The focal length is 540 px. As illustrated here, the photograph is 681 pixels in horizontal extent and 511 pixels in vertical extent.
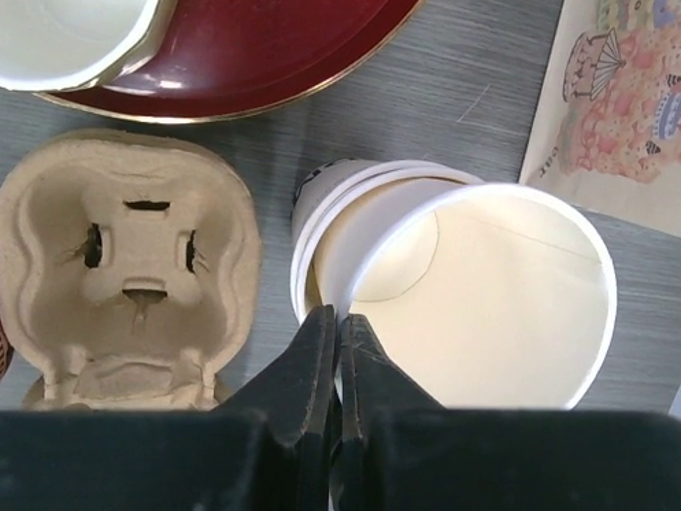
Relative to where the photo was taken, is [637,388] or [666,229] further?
[637,388]

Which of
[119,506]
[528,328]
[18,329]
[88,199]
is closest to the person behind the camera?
[119,506]

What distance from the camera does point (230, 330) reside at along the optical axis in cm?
24.4

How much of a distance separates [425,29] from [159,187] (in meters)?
0.167

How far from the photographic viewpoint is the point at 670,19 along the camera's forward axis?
229 mm

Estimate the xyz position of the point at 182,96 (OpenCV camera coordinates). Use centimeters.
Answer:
(-7.9, -8.0, 27.0)

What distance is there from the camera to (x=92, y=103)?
0.244 m

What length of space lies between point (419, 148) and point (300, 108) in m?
0.073

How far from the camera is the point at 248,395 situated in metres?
0.086

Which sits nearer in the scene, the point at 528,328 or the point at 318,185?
the point at 528,328

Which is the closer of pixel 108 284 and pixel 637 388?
pixel 108 284

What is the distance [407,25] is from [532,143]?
4.02 inches

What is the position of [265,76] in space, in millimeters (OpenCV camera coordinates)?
(-39, -92, 277)

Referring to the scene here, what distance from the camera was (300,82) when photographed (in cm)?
26.9

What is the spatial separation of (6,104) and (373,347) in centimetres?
24.3

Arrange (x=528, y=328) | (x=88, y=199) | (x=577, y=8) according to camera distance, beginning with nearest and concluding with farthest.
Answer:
(x=528, y=328)
(x=88, y=199)
(x=577, y=8)

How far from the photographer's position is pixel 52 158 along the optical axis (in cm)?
20.8

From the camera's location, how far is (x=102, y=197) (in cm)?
25.1

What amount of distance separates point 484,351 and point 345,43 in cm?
17.5

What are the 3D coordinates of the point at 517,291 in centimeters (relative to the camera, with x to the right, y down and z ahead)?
(6.5, 1.3, 19.5)

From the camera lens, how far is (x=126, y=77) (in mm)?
263

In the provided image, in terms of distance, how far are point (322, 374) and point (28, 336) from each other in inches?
7.11

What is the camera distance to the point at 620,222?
356 mm
